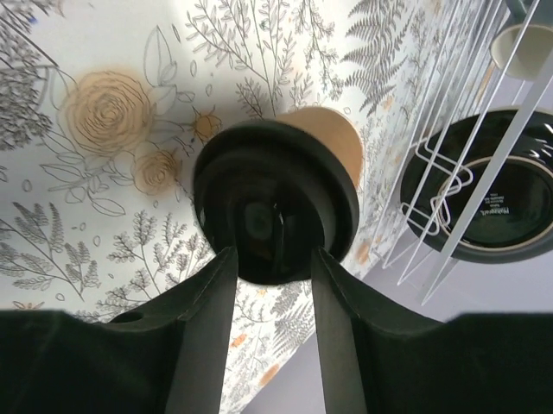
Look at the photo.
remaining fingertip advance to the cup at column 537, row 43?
306 mm.
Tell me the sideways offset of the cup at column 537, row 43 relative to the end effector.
291 mm to the right.
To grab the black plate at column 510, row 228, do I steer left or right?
Right.
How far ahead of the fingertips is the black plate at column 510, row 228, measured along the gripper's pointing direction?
173 mm.
